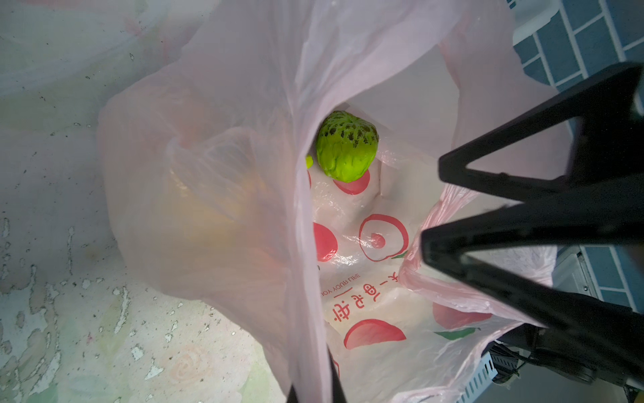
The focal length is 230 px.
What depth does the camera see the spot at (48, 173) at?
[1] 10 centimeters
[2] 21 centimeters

[2] 21 centimeters

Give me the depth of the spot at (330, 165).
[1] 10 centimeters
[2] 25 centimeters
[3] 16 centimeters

[2] 25 centimeters

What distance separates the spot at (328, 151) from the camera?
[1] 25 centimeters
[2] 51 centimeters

[1] 25 centimeters

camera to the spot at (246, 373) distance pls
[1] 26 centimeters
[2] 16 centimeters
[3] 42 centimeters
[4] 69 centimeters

[1] 26 centimeters

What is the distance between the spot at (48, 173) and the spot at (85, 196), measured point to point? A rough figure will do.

3 centimeters.

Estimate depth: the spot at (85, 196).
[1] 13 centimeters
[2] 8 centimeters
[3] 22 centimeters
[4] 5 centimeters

[3] 22 centimeters

